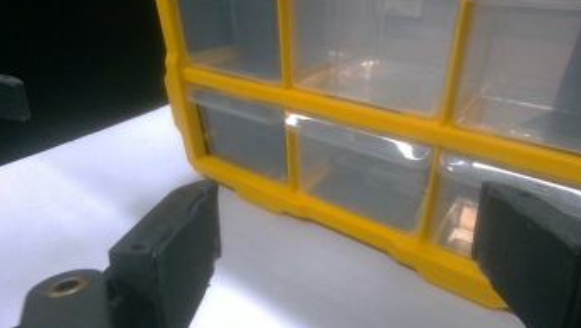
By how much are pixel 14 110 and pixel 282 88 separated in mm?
174

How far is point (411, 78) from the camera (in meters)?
0.223

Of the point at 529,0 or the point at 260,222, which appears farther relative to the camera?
the point at 260,222

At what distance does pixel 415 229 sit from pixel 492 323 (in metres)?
0.079

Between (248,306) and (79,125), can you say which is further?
(79,125)

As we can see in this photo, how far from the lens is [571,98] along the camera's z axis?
171 mm

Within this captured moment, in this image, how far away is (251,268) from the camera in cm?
28.7

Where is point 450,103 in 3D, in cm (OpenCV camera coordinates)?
(9.4, -3.5, 21.0)

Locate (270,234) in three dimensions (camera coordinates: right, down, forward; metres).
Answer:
(-0.017, 0.062, 0.319)

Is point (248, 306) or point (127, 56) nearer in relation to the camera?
point (248, 306)

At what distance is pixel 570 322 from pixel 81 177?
0.453 metres

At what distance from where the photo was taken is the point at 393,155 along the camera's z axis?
0.239 m

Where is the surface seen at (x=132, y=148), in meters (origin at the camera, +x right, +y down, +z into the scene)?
(-0.196, -0.018, 0.468)

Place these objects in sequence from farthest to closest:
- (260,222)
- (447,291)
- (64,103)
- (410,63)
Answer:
(64,103), (260,222), (447,291), (410,63)

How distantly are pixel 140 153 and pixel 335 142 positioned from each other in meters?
0.288

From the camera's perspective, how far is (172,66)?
0.345 metres

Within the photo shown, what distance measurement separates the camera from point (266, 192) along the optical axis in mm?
336

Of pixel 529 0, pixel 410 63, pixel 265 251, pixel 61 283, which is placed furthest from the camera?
pixel 265 251

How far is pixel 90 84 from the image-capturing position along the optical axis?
52.2cm

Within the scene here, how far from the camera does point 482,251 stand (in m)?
0.093

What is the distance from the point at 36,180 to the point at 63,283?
1.386 ft

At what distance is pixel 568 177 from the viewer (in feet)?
0.592

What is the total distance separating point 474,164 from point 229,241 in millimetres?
203
